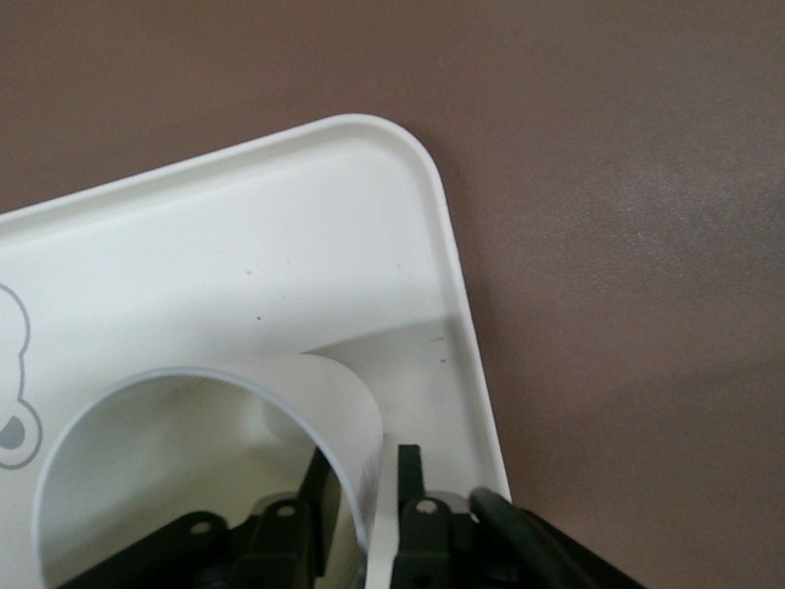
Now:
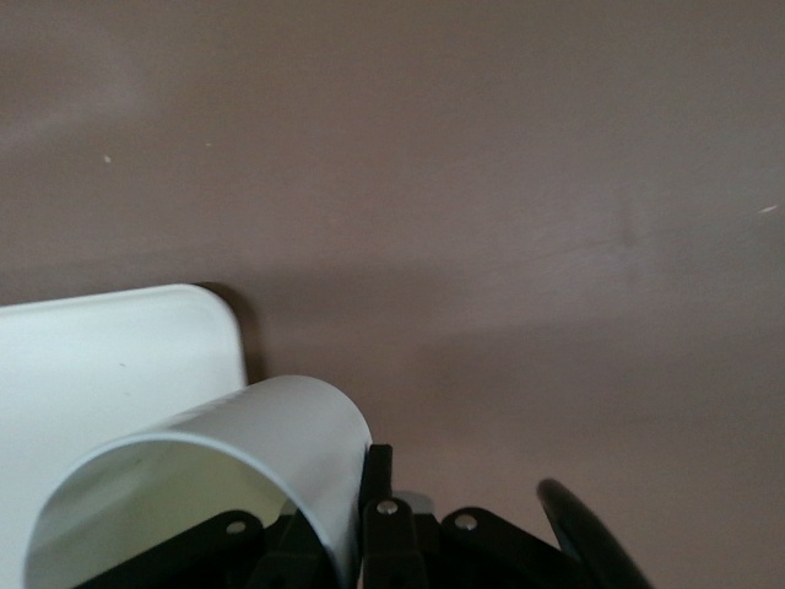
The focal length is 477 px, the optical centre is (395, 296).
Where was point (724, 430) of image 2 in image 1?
out of view
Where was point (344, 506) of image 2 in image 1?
on the gripper
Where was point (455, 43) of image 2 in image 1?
out of view
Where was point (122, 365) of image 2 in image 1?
[255, 273]
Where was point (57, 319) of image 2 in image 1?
[152, 216]
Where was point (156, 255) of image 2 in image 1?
[296, 94]
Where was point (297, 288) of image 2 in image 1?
[535, 111]
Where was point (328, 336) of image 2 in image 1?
[595, 183]
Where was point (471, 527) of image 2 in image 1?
on the gripper
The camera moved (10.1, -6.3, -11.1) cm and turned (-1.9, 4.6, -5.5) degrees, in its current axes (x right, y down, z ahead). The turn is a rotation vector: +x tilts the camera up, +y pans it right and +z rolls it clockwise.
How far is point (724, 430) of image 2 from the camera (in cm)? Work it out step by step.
In image 1: out of view, so can't triangulate
Depth: about 26.7 cm
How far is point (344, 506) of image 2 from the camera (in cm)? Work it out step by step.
In image 1: it moves with the camera, so can't triangulate
Depth: about 12.1 cm
